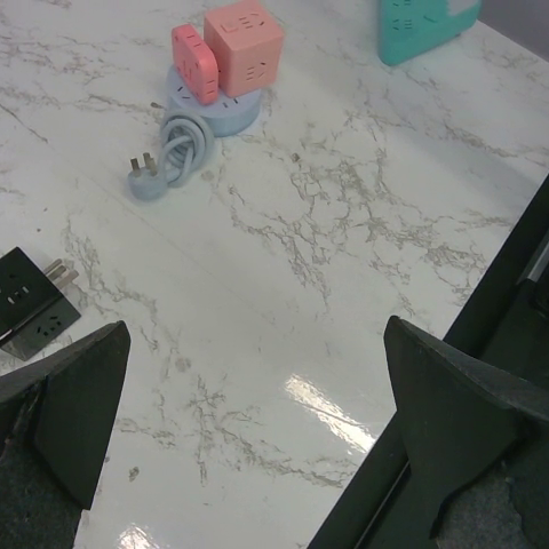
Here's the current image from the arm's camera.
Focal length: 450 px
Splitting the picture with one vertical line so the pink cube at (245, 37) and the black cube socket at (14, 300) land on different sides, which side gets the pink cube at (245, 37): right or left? right
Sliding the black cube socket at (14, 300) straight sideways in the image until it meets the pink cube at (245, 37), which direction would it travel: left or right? right
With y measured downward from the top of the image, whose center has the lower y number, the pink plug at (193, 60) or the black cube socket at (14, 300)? the pink plug
